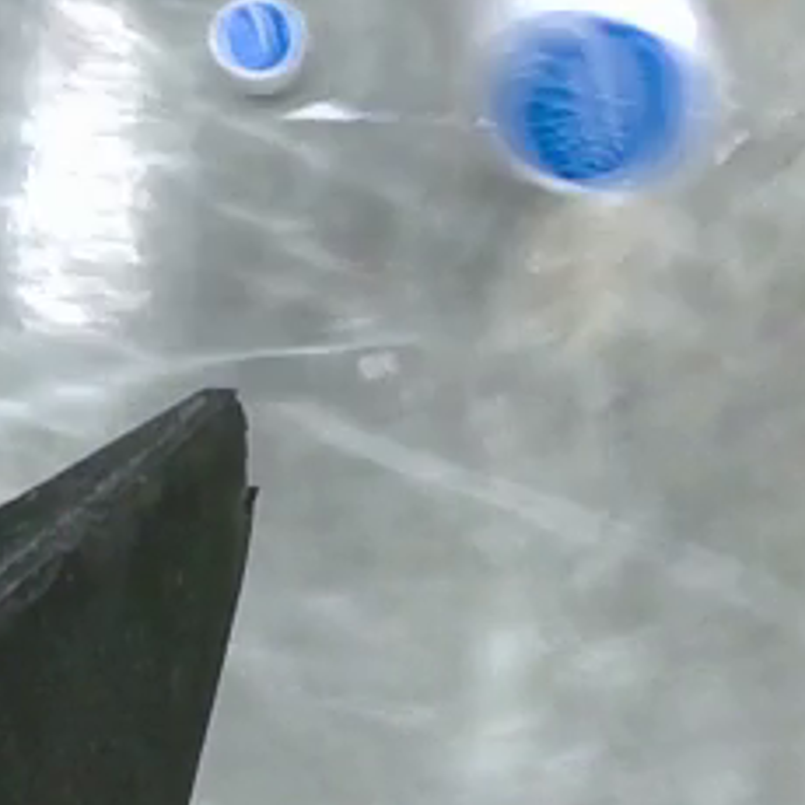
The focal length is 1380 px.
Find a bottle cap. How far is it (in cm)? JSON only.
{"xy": [253, 36], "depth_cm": 45.4}
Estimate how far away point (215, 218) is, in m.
0.455
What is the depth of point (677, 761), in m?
0.443
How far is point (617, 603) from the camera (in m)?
0.450
